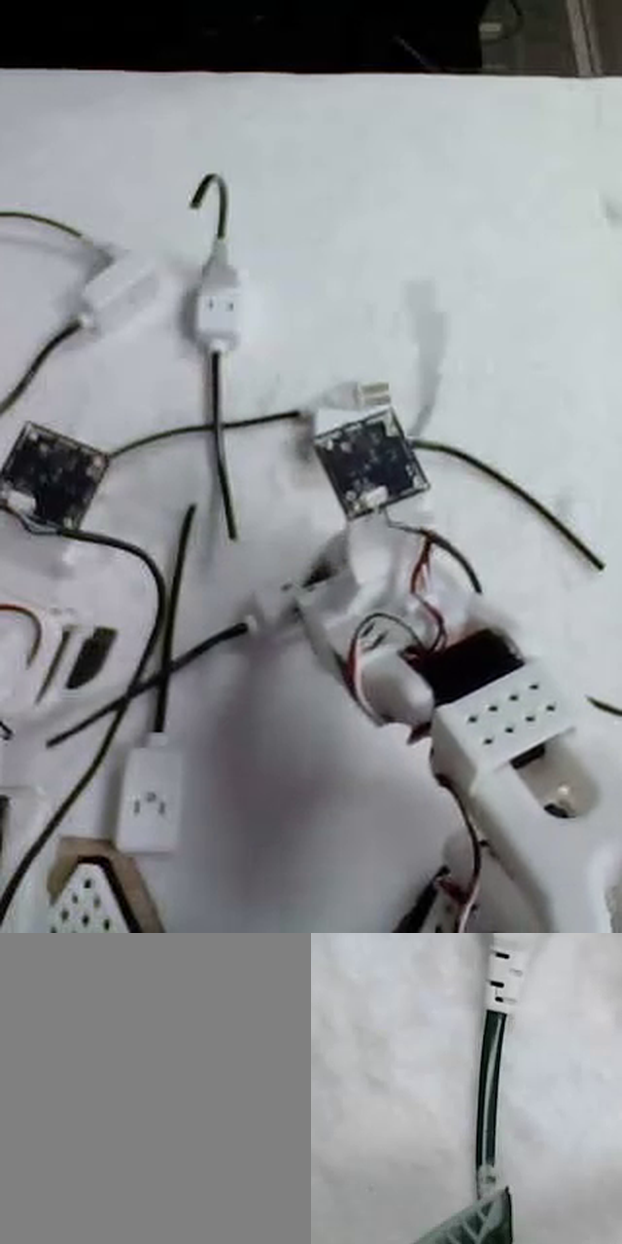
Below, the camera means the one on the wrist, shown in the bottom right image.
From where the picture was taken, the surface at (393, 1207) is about 166 mm away.
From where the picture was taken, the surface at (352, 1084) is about 170 mm away.
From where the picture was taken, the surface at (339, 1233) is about 170 mm away.
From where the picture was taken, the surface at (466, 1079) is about 160 mm away.
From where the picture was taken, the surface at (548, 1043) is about 153 mm away.
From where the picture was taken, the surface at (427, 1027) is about 164 mm away.
